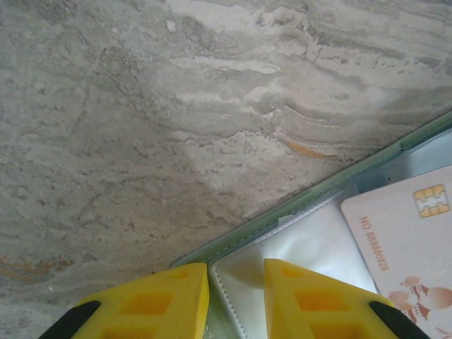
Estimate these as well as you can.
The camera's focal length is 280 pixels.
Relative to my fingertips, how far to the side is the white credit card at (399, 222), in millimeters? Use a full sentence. With respect to the gripper tips, the lateral displacement of the white credit card at (399, 222) is 58 mm to the right.
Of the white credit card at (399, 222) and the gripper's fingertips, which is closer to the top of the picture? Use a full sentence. The white credit card at (399, 222) is nearer the top of the picture than the gripper's fingertips.
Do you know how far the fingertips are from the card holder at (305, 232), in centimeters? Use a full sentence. The card holder at (305, 232) lies roughly 3.0 cm from the fingertips.
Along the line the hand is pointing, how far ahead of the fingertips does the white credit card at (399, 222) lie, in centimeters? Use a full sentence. The gripper's remaining advance to be level with the white credit card at (399, 222) is 1.1 cm.
